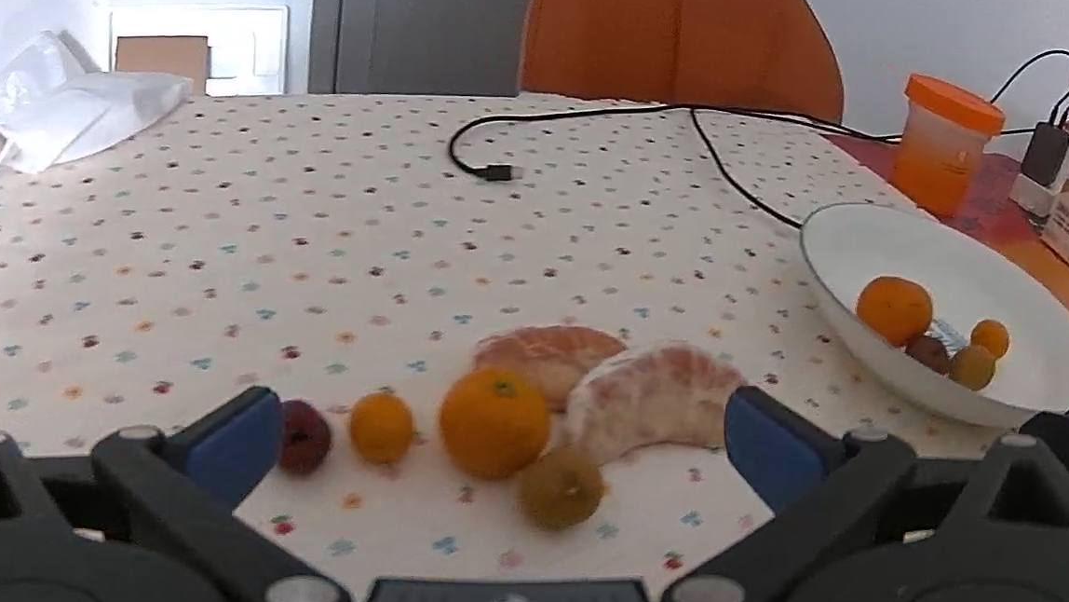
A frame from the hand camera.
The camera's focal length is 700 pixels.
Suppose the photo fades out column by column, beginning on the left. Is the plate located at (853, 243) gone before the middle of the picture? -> No.
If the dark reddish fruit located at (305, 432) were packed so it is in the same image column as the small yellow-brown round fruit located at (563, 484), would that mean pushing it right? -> Yes.
